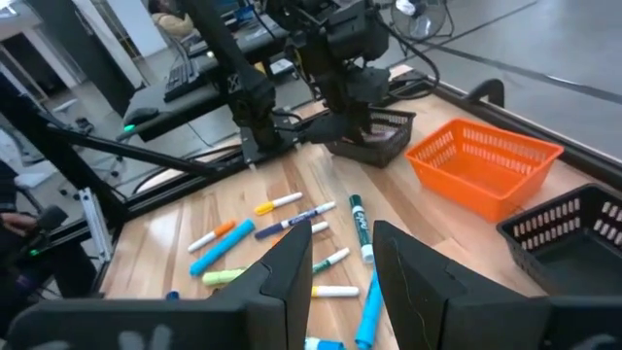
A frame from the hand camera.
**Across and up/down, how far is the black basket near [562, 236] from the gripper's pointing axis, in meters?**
Shift 0.255 meters right and 0.121 meters down.

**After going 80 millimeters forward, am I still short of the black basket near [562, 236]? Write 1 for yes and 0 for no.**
1

